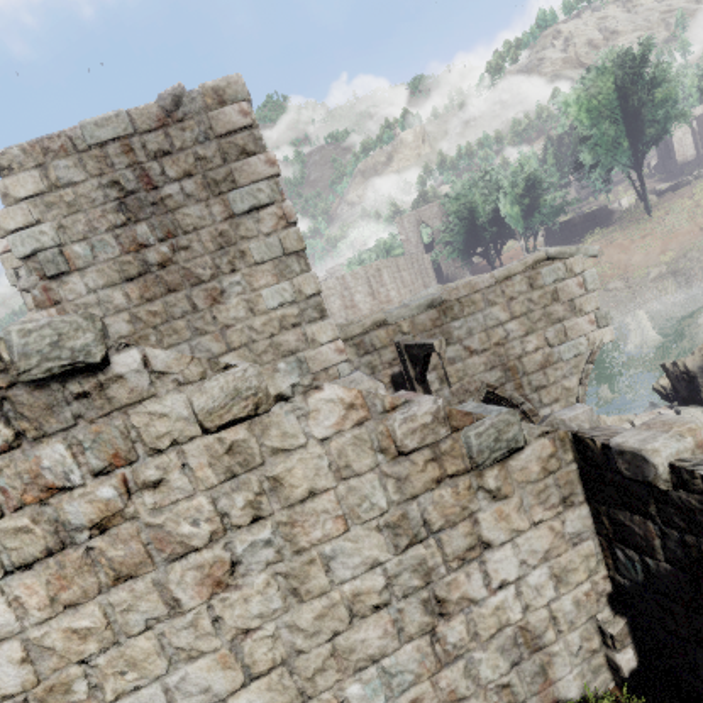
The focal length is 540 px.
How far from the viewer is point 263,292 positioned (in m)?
9.70

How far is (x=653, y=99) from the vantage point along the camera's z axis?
42.9 meters

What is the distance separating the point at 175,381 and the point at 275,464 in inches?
46.4

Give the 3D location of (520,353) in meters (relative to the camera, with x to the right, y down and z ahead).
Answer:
(3.68, 0.08, 11.78)

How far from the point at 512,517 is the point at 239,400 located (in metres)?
3.27

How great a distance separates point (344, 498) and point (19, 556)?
2.84 meters

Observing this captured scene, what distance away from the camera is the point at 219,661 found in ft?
15.6

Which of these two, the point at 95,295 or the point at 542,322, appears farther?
the point at 542,322

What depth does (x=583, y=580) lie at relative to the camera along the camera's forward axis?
6121 mm

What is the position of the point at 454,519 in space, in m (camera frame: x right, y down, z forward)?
(1.11, 1.81, 5.61)

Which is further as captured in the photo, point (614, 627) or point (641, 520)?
point (614, 627)

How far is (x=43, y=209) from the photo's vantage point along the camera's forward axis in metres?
9.15

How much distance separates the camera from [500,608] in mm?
5745

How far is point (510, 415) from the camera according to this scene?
18.9ft

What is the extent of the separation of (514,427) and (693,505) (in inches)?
70.8

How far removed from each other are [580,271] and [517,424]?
727 cm

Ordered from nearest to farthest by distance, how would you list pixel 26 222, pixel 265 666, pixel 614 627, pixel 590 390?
pixel 265 666
pixel 614 627
pixel 26 222
pixel 590 390

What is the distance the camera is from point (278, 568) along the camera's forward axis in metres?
5.00

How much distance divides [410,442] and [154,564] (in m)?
2.66

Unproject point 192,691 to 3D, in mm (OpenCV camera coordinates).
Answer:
(-1476, 3151, 4684)

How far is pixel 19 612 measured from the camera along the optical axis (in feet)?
14.2

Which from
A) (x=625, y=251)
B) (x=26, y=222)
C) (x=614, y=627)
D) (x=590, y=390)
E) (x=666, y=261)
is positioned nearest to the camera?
(x=614, y=627)
